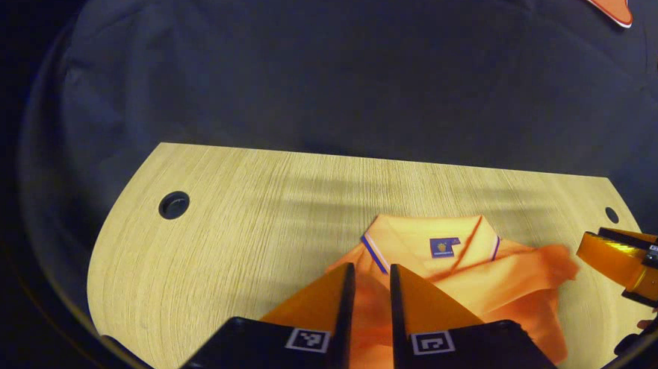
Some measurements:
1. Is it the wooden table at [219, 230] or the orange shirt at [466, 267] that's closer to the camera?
I'd say the orange shirt.
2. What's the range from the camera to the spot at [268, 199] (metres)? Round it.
Around 0.34 m.
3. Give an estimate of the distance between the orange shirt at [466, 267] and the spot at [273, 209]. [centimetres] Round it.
27 cm or so.
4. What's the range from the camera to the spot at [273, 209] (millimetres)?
It's about 331 mm away.
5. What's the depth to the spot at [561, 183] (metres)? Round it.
About 0.33 m.
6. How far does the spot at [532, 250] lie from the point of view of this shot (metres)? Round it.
It's roughly 0.23 m from the lens.
